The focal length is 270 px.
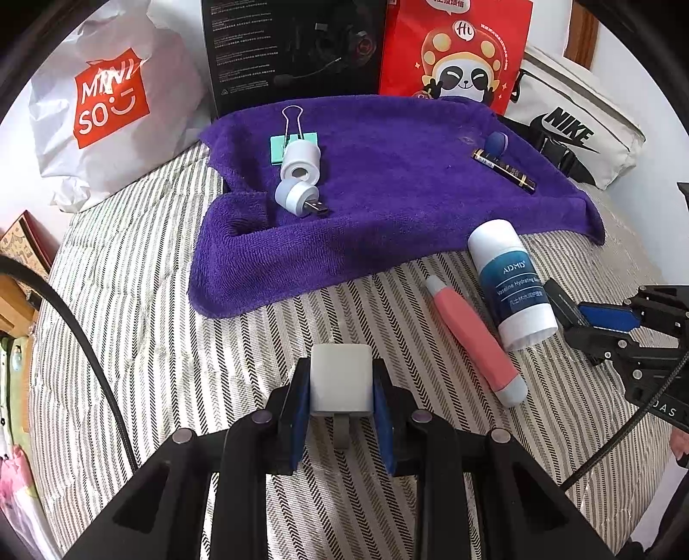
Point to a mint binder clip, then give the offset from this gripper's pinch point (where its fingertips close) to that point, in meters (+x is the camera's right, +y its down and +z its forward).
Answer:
(277, 150), offset (-0.053, -0.163, 0.068)

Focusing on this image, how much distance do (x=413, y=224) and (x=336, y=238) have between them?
43mm

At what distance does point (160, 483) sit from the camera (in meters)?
0.045

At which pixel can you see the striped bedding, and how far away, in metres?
(172, 344), 0.130 metres

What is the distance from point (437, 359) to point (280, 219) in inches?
5.13

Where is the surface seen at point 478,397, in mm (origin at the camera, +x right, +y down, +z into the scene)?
(73, 52, 119)

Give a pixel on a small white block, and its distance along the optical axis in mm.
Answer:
(342,374), 102 mm

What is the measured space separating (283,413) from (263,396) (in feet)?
0.151

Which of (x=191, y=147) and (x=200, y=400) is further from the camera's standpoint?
(x=191, y=147)

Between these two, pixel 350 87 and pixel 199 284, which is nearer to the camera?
pixel 199 284

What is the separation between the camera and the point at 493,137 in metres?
0.216

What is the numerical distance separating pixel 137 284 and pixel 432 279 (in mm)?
201

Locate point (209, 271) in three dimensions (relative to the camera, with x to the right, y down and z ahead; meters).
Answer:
(-0.071, -0.015, 0.131)

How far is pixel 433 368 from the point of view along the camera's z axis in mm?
128

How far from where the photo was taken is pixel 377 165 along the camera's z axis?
0.682ft

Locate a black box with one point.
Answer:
(297, 51)

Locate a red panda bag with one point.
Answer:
(456,51)

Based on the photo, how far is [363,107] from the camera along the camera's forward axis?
241 millimetres

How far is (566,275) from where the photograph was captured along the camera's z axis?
164mm

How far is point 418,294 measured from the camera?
0.492 feet

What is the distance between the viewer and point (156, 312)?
140 millimetres

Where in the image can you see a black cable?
[86,344]

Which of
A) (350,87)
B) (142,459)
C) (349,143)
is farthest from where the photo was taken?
(350,87)
